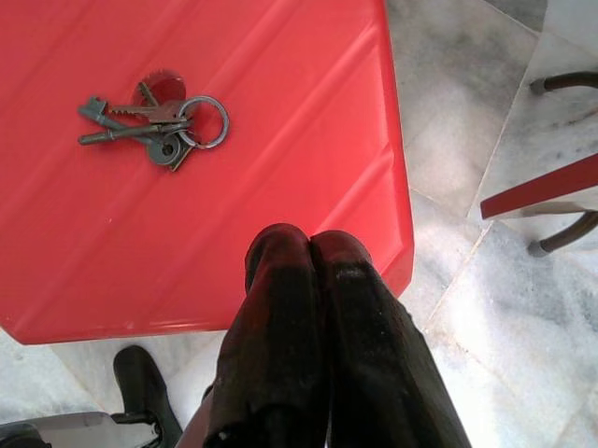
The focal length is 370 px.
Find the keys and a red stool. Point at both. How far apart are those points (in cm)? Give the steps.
Keys: at (153, 126), depth: about 18.7 cm
Red stool: at (279, 111), depth: about 19.1 cm
Gap across the image: about 6.4 cm
Depth gap = 19.1 - 18.7 = 0.4 cm
Distance = sqrt(gap across the image^2 + depth gap^2) = sqrt(6.4^2 + 0.4^2) = 6.4 cm
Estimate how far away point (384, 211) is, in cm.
18.7
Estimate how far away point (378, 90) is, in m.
0.189
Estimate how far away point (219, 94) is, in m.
0.194
